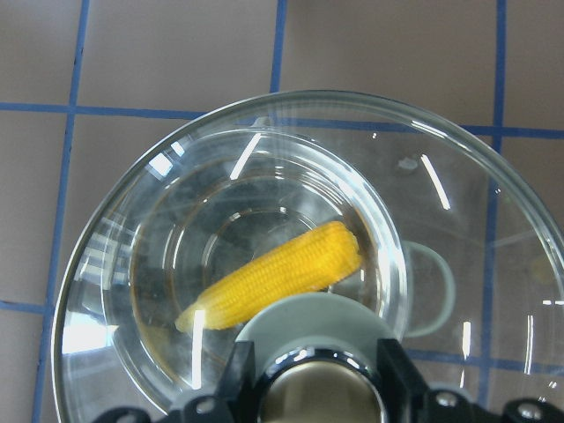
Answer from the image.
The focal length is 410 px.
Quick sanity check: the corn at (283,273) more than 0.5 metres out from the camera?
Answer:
no
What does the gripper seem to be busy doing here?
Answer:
Handling a clear glass lid
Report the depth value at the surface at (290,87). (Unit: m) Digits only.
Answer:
0.459
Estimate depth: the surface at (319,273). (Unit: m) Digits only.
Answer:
0.312
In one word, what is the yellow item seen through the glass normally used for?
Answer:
Eating
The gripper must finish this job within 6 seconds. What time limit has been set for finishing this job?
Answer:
6 seconds
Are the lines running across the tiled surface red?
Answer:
No, the lines are blue.
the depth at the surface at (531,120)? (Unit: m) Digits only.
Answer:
0.425
